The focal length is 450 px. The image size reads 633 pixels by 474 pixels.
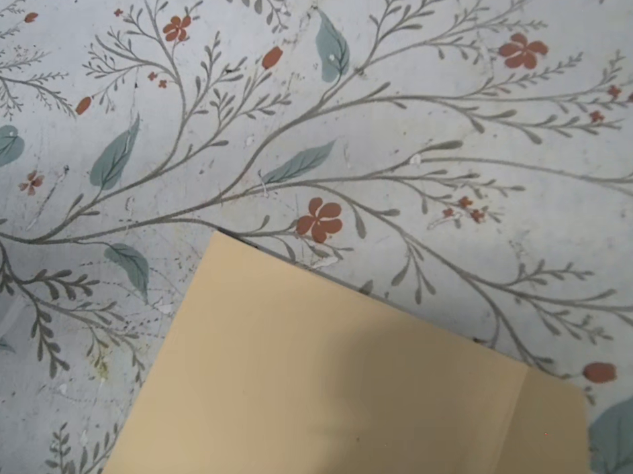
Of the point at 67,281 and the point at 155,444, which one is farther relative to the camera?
the point at 67,281

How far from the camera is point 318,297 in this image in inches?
5.91

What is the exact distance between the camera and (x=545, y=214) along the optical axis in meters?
0.145

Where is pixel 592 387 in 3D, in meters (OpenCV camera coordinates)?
(0.078, 0.040, 0.129)

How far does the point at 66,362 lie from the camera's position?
0.161m

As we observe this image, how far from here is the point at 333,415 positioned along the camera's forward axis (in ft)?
0.452

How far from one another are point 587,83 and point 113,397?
190 millimetres

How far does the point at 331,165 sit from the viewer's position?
0.164m

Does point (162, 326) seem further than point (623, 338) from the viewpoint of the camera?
Yes

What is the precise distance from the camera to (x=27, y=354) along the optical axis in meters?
0.165

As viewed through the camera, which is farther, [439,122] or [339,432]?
[439,122]

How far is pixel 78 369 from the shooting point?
15.9 centimetres

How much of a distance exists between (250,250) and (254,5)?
0.101 m

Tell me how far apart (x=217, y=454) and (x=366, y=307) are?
0.065 meters

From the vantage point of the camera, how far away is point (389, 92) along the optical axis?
168mm

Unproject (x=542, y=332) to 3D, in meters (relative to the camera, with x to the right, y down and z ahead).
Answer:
(0.067, 0.027, 0.136)

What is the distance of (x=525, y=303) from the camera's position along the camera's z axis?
5.46 inches

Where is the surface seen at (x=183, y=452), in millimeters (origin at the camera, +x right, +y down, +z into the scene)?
(-43, 65, 143)

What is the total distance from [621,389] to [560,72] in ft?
0.319

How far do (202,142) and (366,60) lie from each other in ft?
0.228

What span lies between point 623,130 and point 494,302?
0.221ft
